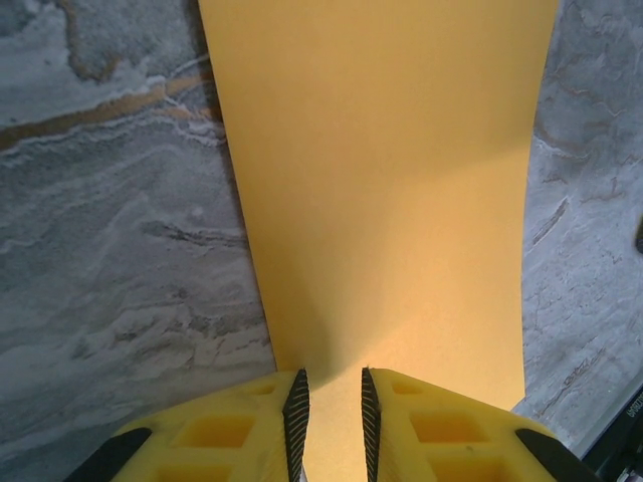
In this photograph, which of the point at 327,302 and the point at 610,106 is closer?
the point at 327,302

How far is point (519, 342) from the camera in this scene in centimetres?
15.9

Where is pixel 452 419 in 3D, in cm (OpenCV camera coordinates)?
(2.2, 3.1, 6.8)

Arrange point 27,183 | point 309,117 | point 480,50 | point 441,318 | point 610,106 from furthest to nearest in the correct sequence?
point 610,106
point 441,318
point 480,50
point 309,117
point 27,183

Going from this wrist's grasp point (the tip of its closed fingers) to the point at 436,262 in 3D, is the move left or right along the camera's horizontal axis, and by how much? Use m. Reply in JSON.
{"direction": "right", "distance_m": 0.029}

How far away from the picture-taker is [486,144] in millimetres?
107

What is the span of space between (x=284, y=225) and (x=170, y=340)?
0.097 ft

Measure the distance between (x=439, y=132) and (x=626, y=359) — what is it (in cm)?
28.8

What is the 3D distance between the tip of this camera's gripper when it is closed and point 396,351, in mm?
26

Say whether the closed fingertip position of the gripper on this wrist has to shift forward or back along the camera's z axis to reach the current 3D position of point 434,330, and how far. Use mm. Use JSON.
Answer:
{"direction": "forward", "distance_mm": 26}

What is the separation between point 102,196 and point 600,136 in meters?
0.169

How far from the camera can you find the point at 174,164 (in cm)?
6.2

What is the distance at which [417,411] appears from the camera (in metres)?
0.069

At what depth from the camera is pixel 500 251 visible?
129 millimetres

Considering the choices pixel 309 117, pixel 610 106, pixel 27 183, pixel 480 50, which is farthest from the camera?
pixel 610 106

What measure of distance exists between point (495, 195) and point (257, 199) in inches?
3.07

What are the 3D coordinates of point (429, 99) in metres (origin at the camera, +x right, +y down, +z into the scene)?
(0.023, -0.032, 0.090)

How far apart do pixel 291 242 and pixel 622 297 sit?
23.9cm

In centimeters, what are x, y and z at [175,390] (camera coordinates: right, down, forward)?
(-2.9, 2.8, 7.4)

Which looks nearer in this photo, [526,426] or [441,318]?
[526,426]

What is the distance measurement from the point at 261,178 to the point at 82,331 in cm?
3.8

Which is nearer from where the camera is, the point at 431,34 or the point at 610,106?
the point at 431,34

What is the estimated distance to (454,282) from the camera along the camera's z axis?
11.8cm

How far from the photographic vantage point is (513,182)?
12.1 centimetres

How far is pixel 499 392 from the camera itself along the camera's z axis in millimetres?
161

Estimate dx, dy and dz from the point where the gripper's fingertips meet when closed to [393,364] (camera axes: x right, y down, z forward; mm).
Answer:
(18, 0, 19)

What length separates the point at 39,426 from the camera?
6.2cm
